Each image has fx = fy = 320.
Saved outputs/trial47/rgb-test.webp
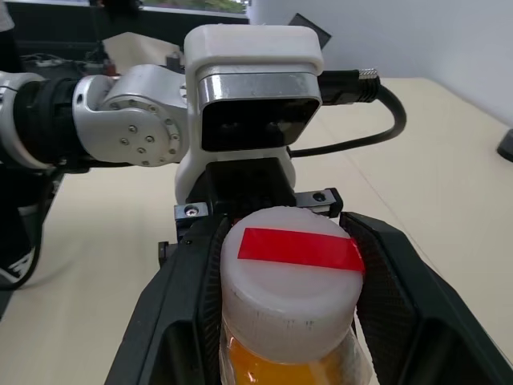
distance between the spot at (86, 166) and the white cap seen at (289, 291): 21.4 centimetres
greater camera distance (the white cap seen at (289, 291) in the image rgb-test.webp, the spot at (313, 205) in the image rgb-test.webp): The spot at (313, 205) in the image rgb-test.webp
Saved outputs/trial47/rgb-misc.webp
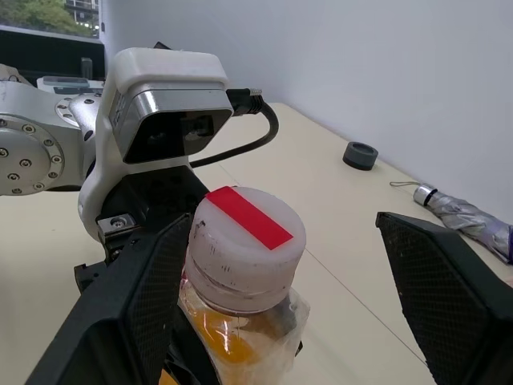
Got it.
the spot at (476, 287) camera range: 6.2 centimetres
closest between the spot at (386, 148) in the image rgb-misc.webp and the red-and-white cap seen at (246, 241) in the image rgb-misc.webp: The red-and-white cap seen at (246, 241) in the image rgb-misc.webp
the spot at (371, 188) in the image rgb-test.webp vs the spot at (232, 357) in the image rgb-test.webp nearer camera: The spot at (232, 357) in the image rgb-test.webp
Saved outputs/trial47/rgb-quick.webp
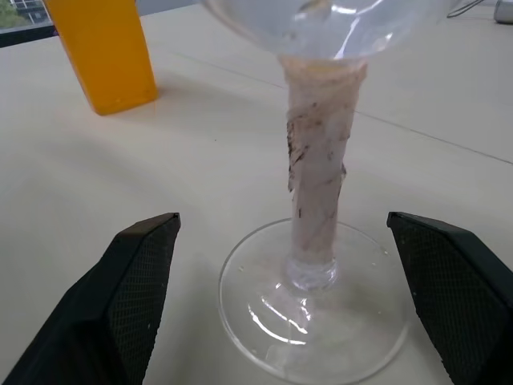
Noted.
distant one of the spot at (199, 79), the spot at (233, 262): The spot at (199, 79)
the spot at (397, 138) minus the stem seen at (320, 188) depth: 11.1 centimetres
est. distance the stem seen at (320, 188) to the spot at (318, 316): 4.8 centimetres
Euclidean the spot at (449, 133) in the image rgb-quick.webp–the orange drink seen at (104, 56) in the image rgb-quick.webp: 25.3 centimetres
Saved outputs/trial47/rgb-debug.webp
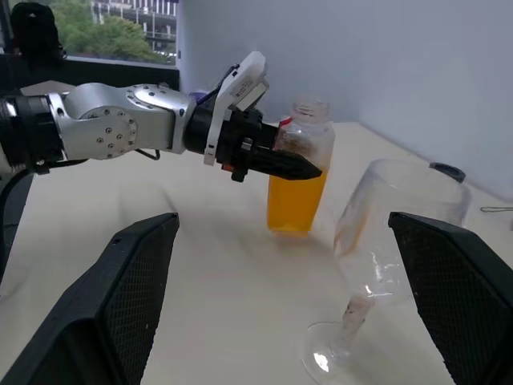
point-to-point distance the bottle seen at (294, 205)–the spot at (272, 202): 2.8 centimetres
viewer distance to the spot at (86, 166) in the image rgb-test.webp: 23.3 centimetres
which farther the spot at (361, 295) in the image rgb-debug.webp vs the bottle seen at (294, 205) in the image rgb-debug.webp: The bottle seen at (294, 205) in the image rgb-debug.webp
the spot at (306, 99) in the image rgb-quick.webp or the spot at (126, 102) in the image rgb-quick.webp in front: The spot at (306, 99) in the image rgb-quick.webp
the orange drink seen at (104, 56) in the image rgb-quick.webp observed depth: 24.1 centimetres
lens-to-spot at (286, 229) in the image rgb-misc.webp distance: 11.1 centimetres
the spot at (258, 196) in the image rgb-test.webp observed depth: 13.2 centimetres
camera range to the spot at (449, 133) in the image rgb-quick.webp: 19.5 centimetres
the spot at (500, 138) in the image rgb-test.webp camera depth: 57.3 centimetres
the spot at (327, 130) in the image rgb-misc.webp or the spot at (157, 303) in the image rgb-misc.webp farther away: The spot at (327, 130) in the image rgb-misc.webp
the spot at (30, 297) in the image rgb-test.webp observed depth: 25.9 centimetres
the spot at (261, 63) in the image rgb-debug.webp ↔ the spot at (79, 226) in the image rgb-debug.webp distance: 27.6 centimetres
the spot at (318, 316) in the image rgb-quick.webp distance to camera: 10.6 centimetres
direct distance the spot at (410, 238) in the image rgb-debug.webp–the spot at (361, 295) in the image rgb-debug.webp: 14.5 centimetres
